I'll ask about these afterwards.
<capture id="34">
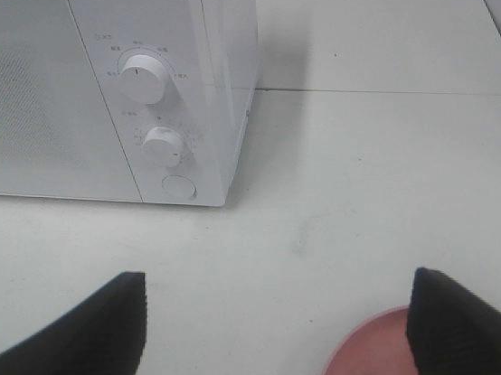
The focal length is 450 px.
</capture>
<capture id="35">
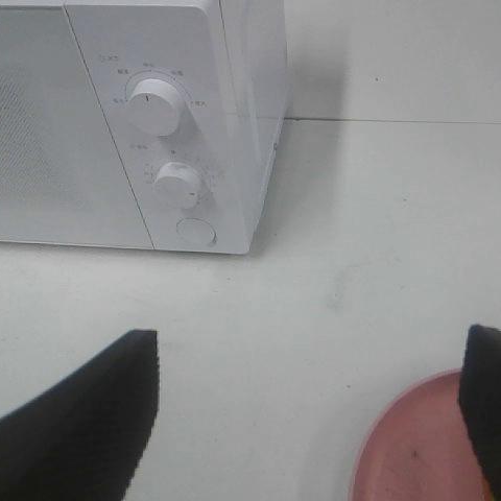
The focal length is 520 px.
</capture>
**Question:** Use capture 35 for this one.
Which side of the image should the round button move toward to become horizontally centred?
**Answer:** right

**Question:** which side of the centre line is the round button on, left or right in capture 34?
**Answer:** left

